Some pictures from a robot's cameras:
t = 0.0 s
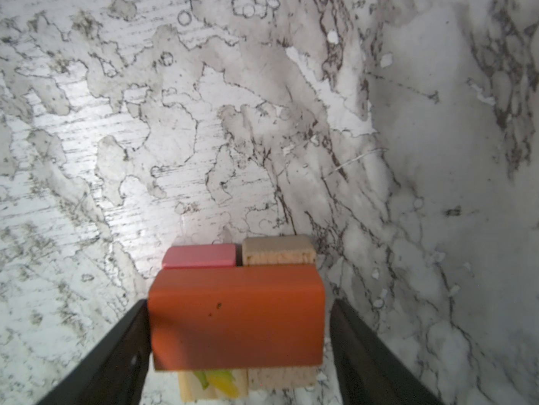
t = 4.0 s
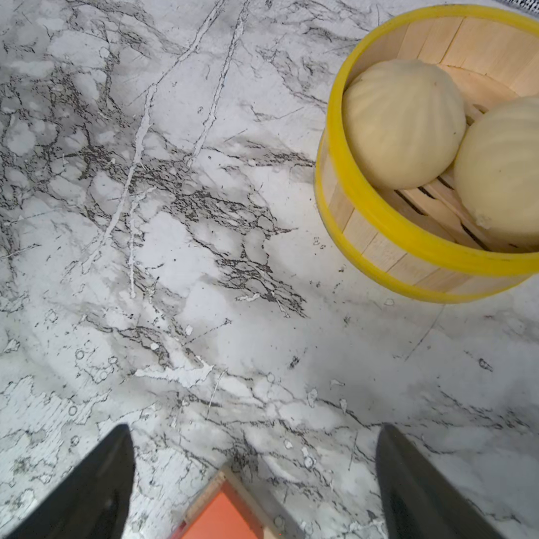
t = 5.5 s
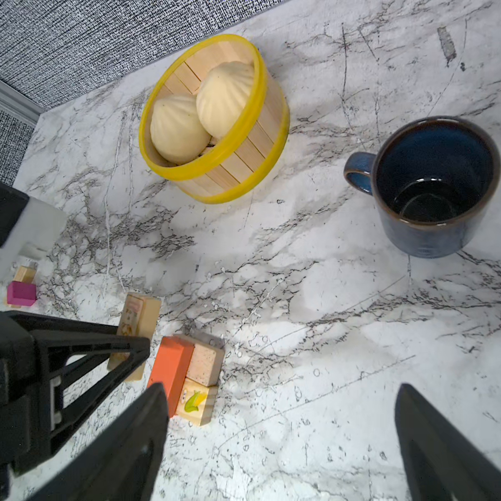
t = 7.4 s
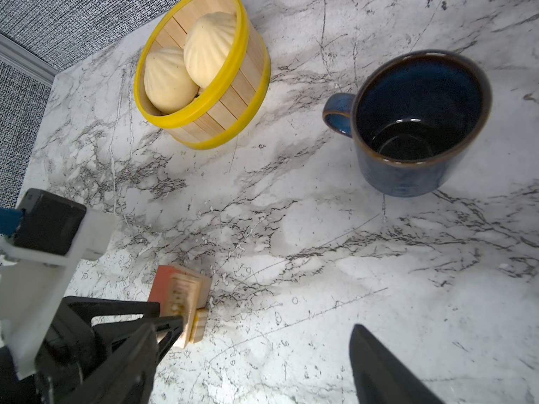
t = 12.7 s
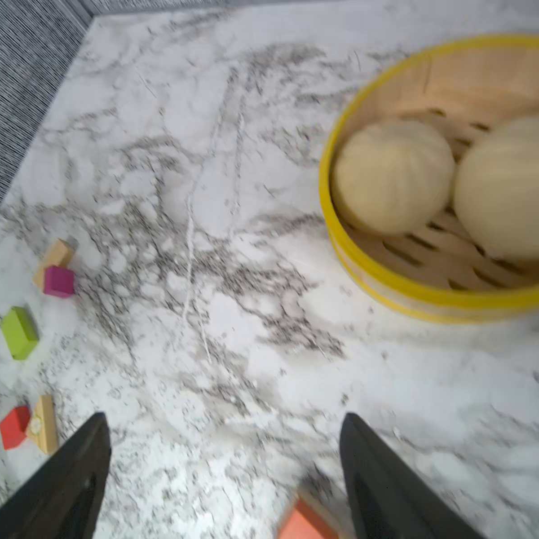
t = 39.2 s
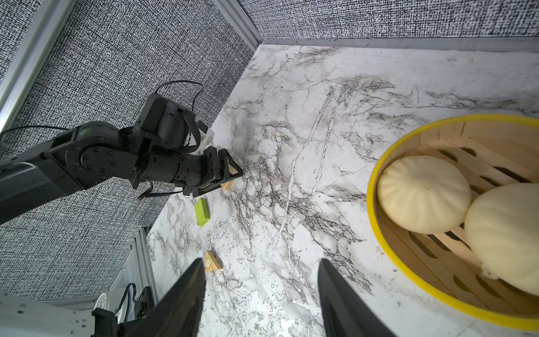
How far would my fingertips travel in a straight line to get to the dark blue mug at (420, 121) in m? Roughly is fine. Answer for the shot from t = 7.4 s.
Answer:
0.18
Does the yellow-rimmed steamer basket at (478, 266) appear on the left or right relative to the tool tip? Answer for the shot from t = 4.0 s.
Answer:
right
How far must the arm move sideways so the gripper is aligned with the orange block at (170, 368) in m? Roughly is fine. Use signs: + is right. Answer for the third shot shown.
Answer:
-0.10
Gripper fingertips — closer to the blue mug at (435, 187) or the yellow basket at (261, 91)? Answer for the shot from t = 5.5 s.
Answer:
blue mug
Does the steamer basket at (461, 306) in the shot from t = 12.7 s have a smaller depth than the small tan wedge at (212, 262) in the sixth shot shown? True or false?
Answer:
True.
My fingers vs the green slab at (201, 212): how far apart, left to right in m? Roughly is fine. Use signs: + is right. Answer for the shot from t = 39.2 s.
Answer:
-0.15
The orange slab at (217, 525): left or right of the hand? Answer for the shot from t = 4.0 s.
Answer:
left
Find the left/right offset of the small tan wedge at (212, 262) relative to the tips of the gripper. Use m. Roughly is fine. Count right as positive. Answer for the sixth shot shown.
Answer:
-0.10
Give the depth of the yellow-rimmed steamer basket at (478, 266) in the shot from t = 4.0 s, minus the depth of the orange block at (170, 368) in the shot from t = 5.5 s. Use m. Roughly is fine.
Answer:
-0.09
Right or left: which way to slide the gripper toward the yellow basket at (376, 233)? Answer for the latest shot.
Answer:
right
